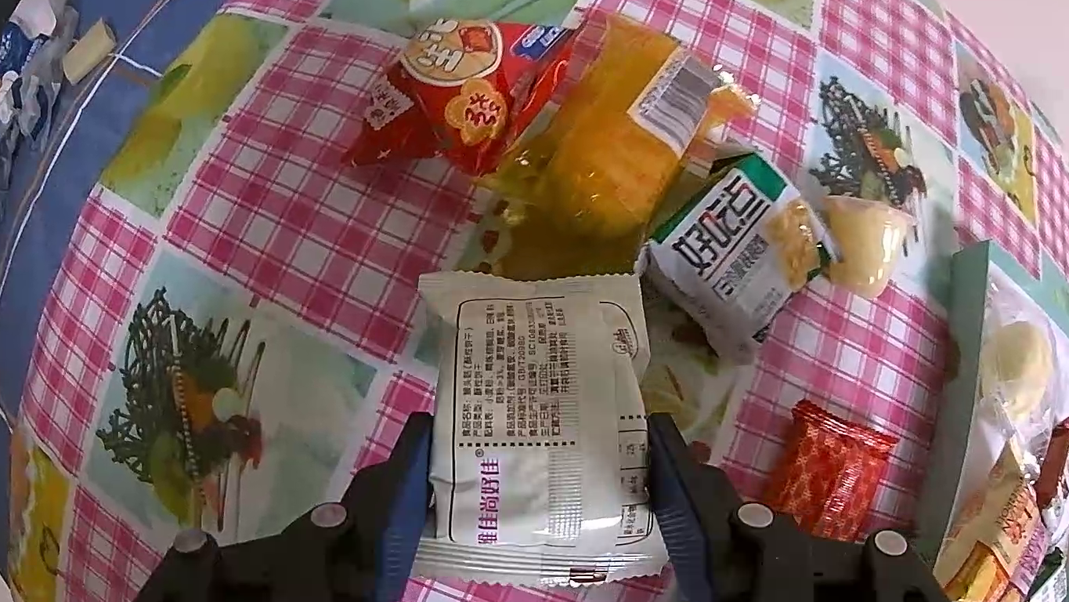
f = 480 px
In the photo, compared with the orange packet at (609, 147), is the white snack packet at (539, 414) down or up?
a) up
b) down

b)

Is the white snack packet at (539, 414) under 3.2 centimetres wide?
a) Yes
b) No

b)

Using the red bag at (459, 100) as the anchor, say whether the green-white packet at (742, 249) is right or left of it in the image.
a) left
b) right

b)

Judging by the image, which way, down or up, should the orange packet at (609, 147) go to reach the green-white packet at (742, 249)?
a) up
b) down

b)

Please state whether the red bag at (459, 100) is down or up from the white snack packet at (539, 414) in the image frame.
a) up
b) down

a)

